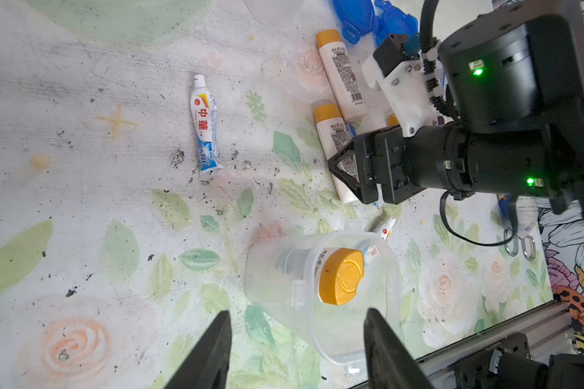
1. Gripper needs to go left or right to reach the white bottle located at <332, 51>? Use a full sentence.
From the hand's current position, the white bottle located at <332, 51> is to the right.
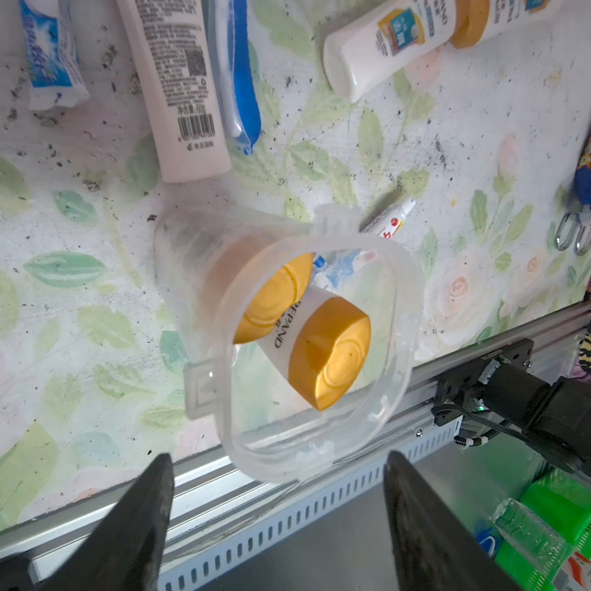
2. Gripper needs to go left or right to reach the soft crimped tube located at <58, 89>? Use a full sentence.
From the hand's current position, the soft crimped tube located at <58, 89> is to the left.
